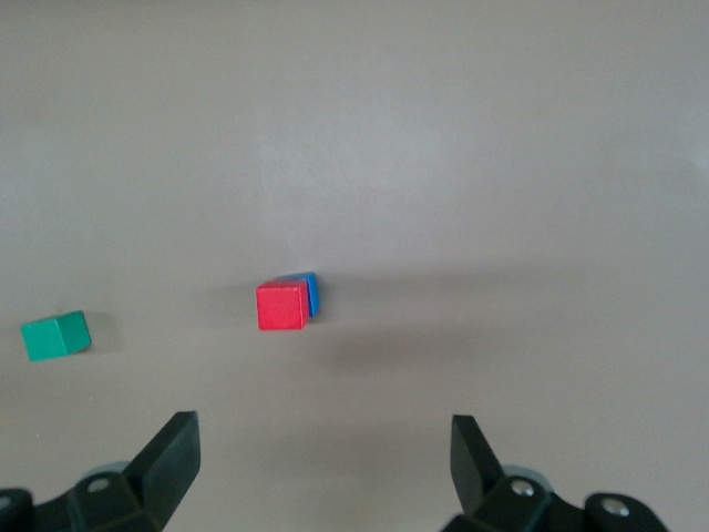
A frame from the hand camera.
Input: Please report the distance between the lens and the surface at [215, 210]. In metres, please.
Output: Approximately 0.554 m.
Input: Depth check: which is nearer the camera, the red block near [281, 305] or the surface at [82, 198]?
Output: The red block near [281, 305].
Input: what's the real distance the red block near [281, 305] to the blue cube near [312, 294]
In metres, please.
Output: Approximately 0.067 m.
